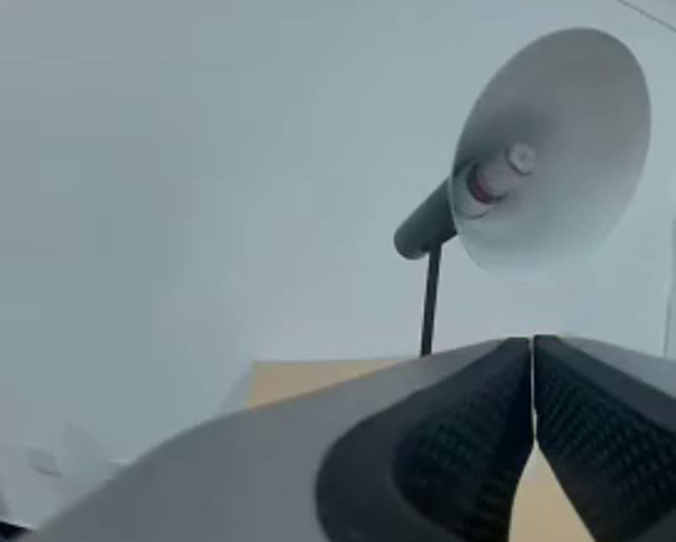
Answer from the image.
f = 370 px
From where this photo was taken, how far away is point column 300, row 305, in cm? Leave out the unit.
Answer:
108.7
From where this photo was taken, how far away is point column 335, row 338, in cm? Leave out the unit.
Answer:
111.4
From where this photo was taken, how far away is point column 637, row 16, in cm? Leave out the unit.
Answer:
95.2
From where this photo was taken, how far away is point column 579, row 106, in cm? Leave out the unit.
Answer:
19.1
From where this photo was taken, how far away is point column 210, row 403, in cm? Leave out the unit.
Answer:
111.8
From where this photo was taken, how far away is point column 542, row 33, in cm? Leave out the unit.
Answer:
95.5
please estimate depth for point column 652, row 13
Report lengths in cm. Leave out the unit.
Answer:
95.3
